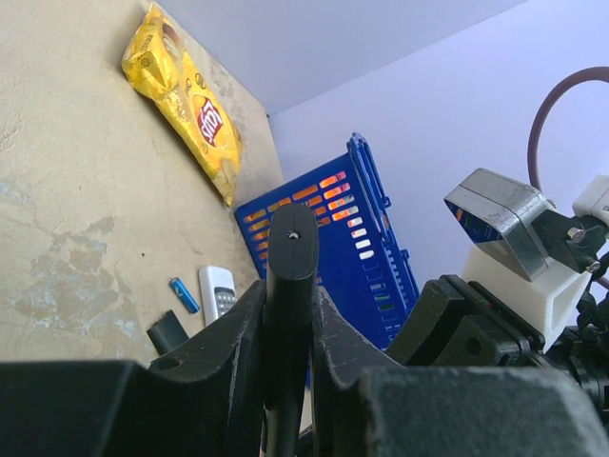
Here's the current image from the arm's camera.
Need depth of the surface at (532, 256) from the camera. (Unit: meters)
0.154 meters

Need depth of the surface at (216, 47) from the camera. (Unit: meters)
0.673 meters

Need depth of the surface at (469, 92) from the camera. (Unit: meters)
0.807 meters

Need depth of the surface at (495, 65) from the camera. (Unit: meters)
0.797 meters

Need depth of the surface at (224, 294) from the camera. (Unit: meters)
0.431 meters

